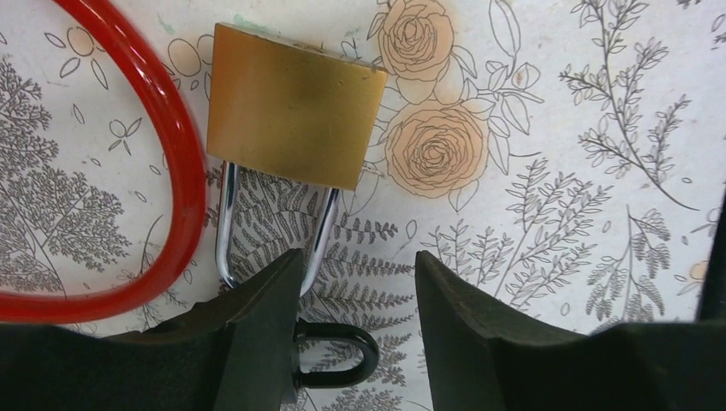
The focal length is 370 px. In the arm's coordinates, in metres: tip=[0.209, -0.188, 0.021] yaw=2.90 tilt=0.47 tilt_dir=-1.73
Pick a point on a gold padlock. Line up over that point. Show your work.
Gold padlock: pixel (295, 116)
Going straight down, the gripper lands at: (361, 237)
Offset right in the picture ≈ -0.021 m
Offset up in the picture ≈ 0.057 m
Picture right, in the arm's axes = (cos(yaw), sin(yaw)) = (cos(2.90), sin(2.90)) = (-0.971, 0.239)
Picture up, in the arm's axes = (-sin(yaw), cos(yaw)) = (-0.239, -0.971)
Move = offset right · picture right + offset up · picture up = -0.021 · (-0.971, 0.239) + 0.057 · (-0.239, -0.971) = (0.007, -0.060) m
Goal = tip + move = (0.209, -0.188) + (0.007, -0.060) = (0.216, -0.248) m
Distance to move = √(0.007² + (-0.060)²) = 0.060 m
Lined up to begin with (within 0.02 m)? 0.060 ≥ 0.02, so no
